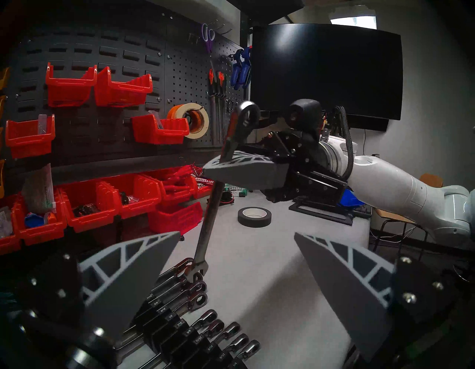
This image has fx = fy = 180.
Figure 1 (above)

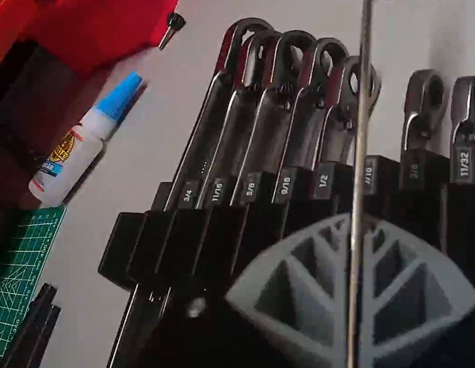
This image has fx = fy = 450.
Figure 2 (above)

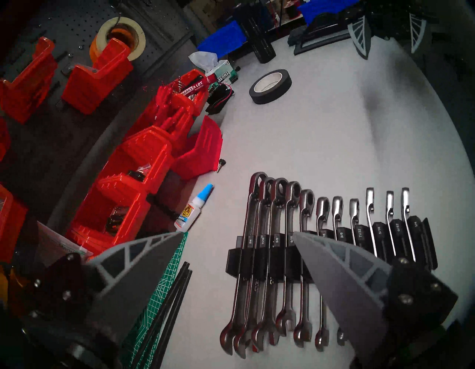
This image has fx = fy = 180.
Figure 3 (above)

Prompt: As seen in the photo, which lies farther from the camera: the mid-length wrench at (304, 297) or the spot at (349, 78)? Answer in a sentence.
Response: The spot at (349, 78) is deeper.

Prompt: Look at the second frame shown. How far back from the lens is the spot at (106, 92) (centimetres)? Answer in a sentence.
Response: Its depth is about 38.8 cm.

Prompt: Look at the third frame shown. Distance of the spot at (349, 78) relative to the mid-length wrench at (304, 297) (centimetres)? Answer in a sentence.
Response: My estimate is 40.0 cm.

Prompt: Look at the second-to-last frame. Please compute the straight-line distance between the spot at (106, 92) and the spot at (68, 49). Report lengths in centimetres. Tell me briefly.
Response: Looks like 5.0 cm.

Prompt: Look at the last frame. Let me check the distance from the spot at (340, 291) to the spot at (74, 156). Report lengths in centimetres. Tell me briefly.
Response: Close to 49.3 cm.

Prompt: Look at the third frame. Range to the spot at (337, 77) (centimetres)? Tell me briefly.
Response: Approximately 35.0 cm.

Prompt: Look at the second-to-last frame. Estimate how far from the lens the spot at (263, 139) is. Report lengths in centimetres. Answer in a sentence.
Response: Its depth is about 21.4 cm.

